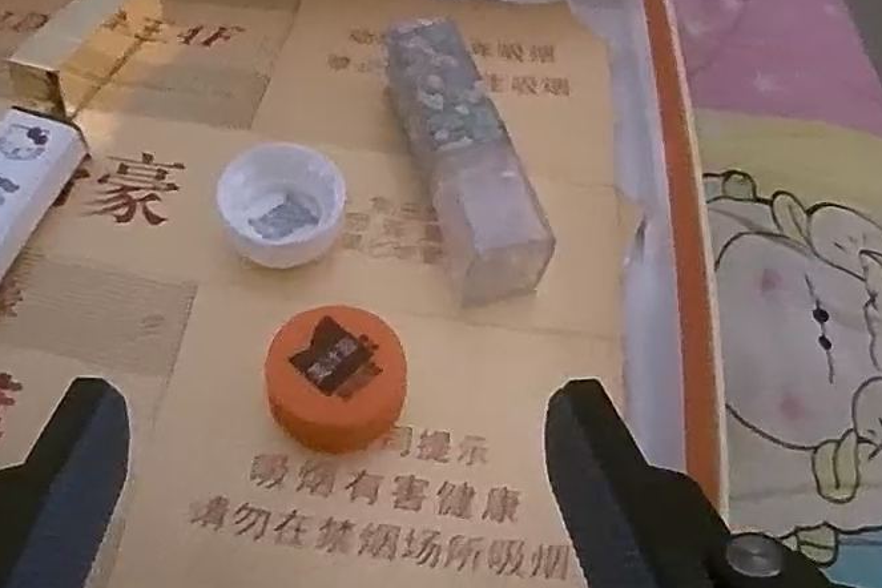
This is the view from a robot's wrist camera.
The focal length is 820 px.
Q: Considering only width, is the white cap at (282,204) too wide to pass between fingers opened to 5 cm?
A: No.
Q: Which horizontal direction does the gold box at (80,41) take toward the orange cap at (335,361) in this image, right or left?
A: Right.
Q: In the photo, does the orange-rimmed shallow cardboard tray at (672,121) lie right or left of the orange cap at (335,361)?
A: Right.
